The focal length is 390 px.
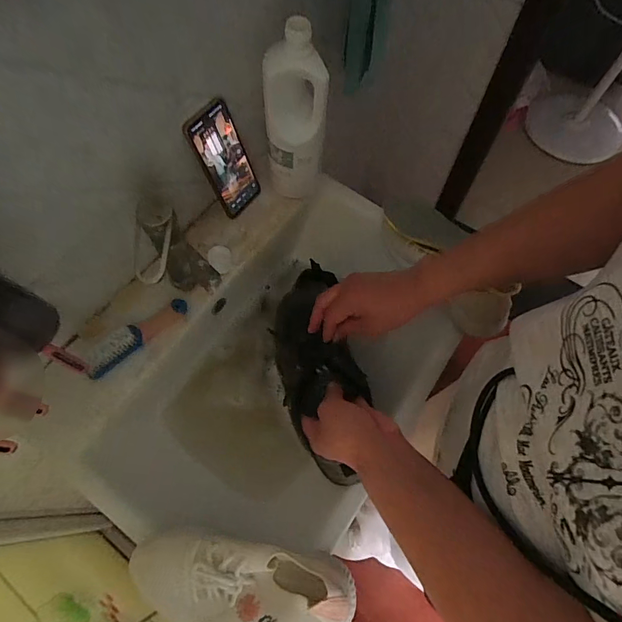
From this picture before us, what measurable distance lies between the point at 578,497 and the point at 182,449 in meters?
0.563

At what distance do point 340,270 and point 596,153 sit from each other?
205.0 cm

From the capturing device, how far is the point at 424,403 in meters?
0.613

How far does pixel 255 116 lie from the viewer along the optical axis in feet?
2.195

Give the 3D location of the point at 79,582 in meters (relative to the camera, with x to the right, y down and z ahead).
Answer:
(-0.416, 0.487, 0.708)

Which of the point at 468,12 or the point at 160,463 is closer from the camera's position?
the point at 160,463

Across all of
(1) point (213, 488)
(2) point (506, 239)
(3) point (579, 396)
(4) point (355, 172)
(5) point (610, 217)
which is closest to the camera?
(3) point (579, 396)

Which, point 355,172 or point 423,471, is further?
point 355,172

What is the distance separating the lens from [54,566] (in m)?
0.699

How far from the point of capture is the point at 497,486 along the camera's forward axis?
1.031 ft

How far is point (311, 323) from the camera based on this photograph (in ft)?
1.637

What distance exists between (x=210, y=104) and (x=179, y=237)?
0.649 ft

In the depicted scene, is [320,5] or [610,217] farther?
[320,5]

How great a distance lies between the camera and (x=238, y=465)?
0.618 metres

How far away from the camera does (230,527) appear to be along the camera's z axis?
1.832 feet

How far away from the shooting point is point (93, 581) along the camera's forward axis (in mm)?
728

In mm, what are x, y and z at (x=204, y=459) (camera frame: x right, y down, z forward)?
(-168, 235, 624)

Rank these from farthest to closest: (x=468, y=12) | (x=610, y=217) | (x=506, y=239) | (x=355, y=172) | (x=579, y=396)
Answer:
(x=355, y=172) > (x=468, y=12) > (x=506, y=239) > (x=610, y=217) > (x=579, y=396)

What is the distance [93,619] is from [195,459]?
318mm

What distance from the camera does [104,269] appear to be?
0.576 metres

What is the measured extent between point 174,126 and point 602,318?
530 mm

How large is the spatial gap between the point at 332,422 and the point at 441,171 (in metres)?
1.027

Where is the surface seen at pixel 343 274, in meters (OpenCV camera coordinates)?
(0.065, -0.073, 0.792)
